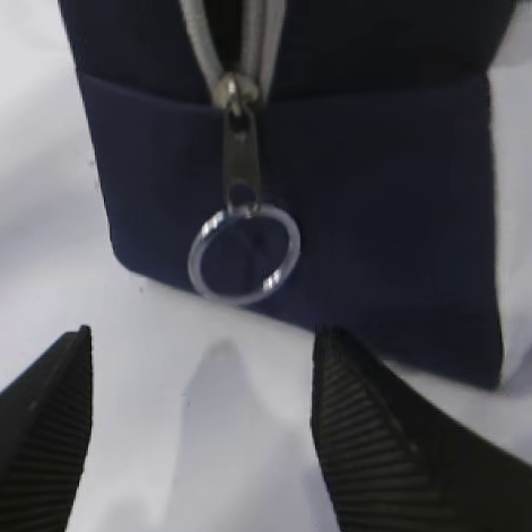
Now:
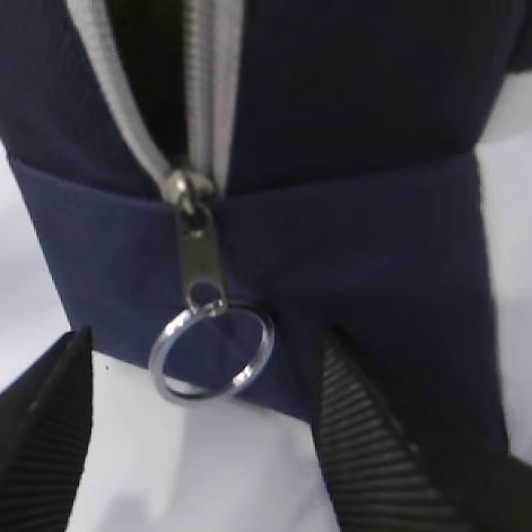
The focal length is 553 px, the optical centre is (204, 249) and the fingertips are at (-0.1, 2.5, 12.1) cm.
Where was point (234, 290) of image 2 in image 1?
[267, 195]
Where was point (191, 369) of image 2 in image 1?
[222, 277]
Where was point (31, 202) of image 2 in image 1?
[91, 112]
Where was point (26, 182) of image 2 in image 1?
[89, 91]
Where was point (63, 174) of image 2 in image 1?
[126, 83]
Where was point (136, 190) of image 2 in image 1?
[189, 96]
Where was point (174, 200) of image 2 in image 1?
[223, 102]
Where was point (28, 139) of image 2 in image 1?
[99, 49]
